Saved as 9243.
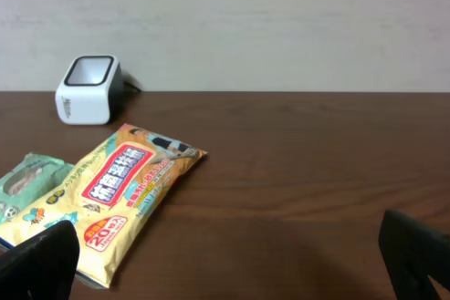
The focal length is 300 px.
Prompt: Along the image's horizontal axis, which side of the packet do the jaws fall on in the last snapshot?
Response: right

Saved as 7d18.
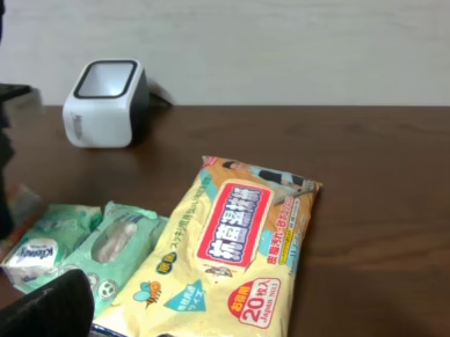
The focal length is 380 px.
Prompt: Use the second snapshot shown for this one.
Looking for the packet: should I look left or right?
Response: left

